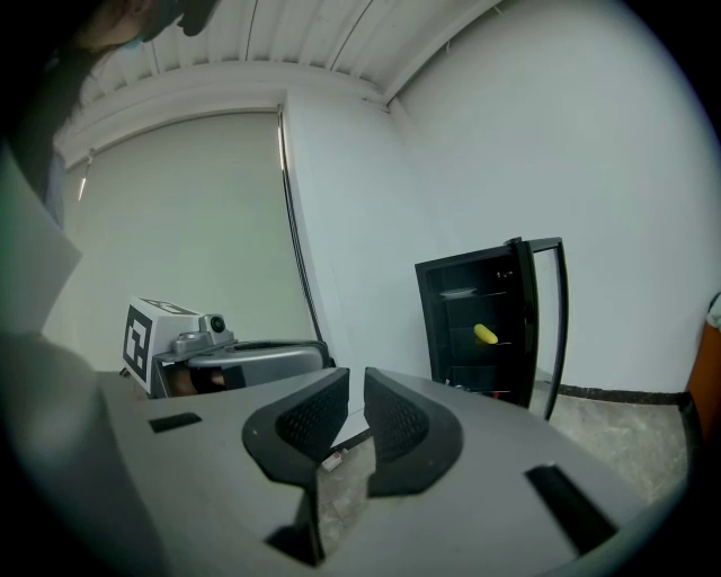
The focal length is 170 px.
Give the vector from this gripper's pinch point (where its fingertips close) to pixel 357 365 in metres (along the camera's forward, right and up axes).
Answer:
(0.826, -0.013, -0.412)

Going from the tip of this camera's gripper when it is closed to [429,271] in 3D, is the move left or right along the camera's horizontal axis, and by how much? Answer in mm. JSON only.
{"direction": "right", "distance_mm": 275}

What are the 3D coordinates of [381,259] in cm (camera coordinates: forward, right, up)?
(106.9, 12.8, 16.4)

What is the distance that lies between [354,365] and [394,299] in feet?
1.590

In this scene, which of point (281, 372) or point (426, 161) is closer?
point (281, 372)

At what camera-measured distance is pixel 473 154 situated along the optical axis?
2.939ft

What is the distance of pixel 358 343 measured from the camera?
949 millimetres

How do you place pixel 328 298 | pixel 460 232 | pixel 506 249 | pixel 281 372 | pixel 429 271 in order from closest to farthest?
pixel 281 372 < pixel 506 249 < pixel 429 271 < pixel 328 298 < pixel 460 232

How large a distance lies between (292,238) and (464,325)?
1149 mm

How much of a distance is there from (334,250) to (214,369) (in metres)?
0.866

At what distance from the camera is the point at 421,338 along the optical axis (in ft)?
3.883

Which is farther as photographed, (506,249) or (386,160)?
(386,160)

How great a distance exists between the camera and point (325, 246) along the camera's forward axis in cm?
89.7

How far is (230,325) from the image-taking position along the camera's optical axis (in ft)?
2.721

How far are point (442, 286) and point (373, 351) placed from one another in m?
0.545

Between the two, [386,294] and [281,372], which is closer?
[281,372]

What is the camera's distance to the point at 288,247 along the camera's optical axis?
1027 mm

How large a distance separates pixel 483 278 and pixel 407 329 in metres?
0.628

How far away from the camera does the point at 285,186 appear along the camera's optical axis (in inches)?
39.97

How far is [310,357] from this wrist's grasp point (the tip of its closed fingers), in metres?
0.033

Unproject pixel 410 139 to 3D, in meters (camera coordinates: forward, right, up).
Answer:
(1.234, 0.449, 1.332)

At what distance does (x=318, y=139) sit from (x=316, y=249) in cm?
80.4

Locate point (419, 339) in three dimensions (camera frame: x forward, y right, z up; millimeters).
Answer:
(1174, 426, -395)

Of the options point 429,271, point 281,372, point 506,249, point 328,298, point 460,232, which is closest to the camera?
point 281,372

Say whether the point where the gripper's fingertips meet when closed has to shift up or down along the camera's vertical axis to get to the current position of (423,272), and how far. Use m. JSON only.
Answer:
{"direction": "up", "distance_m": 0.106}

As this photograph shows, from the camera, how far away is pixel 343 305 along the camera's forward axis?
0.921 meters

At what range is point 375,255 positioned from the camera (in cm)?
105.1
